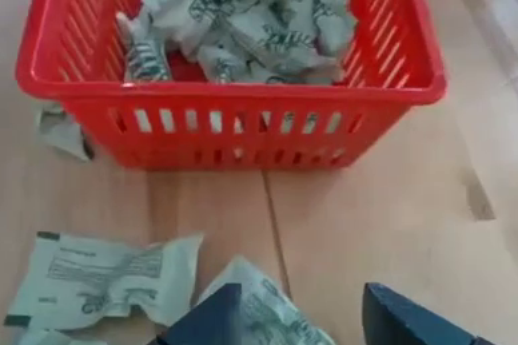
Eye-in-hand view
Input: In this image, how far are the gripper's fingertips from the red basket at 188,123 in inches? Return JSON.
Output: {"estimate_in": 2.5}
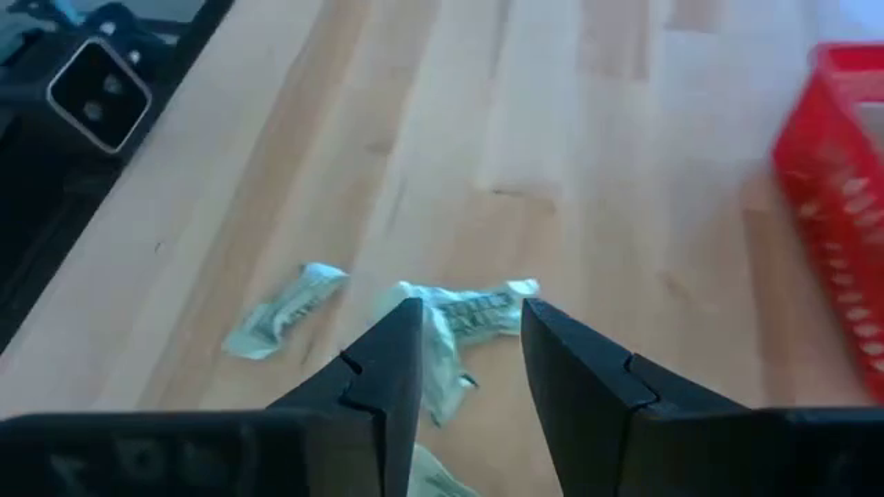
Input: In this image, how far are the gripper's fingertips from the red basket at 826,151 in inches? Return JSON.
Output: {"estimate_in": 6.9}
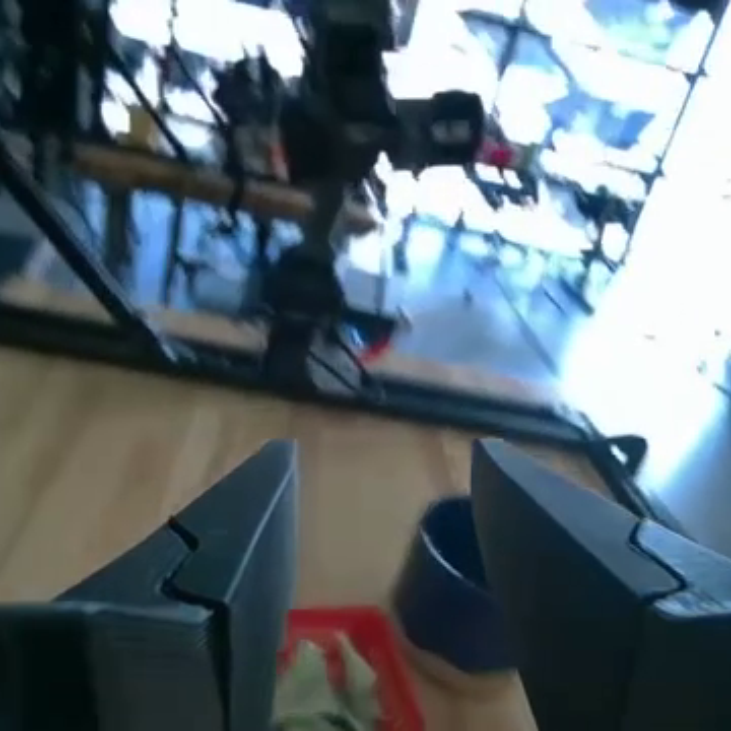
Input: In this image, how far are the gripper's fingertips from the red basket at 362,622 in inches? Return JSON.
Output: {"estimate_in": 12.5}
